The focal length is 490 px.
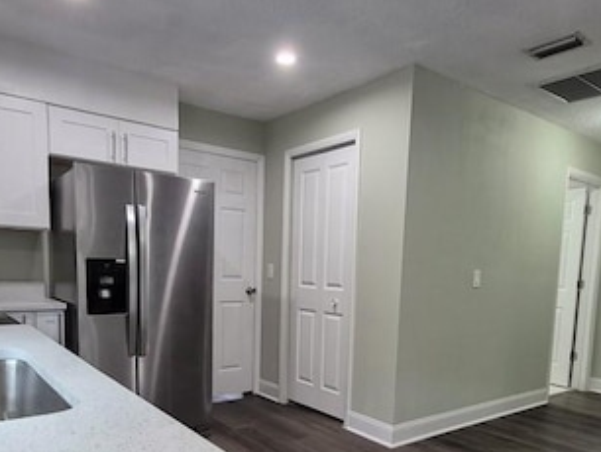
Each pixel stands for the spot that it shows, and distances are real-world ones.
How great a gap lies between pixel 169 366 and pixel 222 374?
1.02m

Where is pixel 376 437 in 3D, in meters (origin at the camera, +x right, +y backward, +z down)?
(0.49, -3.01, 1.39)

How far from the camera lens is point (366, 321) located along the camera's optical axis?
10.6 ft

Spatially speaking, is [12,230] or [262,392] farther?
[262,392]

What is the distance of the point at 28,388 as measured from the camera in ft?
4.27

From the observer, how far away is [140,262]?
2932 mm

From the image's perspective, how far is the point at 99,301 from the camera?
281 cm

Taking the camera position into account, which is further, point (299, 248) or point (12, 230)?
point (299, 248)

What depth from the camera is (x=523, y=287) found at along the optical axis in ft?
12.6

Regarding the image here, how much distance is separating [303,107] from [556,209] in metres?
2.22

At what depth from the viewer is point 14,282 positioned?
3.17 metres

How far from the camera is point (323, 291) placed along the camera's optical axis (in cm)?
364

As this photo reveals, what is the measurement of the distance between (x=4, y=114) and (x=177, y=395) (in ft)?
6.20

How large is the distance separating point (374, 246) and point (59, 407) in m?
2.36

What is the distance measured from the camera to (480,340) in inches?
138

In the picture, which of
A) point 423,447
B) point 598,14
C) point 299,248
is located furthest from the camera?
point 299,248

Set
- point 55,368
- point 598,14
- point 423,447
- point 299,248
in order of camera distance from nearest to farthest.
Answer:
point 55,368, point 598,14, point 423,447, point 299,248

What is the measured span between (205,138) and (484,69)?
2077mm

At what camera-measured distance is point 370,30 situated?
107 inches

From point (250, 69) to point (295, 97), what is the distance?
0.56m

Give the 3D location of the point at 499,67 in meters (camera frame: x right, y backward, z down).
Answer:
(1.18, -3.10, -0.89)

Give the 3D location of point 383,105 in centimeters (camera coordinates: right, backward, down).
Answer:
(53, -328, -72)

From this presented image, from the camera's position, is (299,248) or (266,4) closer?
(266,4)
